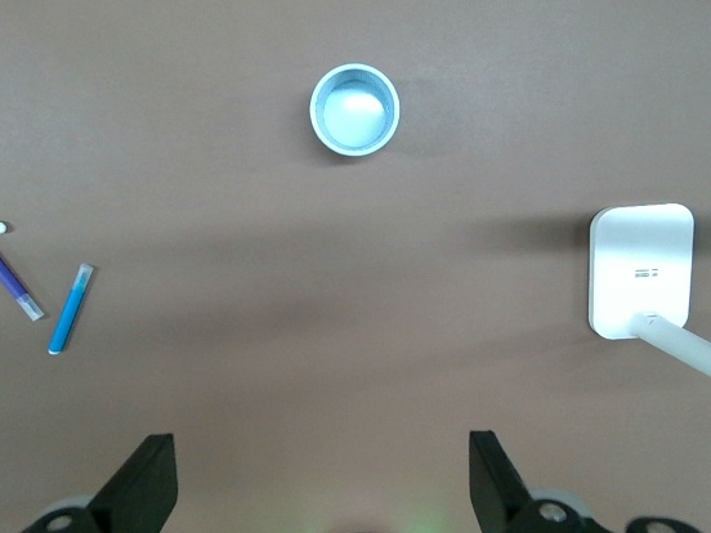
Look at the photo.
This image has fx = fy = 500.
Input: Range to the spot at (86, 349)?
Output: Estimated at 66.5 cm.
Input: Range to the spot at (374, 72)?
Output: Estimated at 49.2 cm.
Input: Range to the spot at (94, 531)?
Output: Estimated at 10.2 cm.
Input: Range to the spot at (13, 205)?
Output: Estimated at 62.3 cm.
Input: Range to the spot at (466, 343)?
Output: Estimated at 65.1 cm.
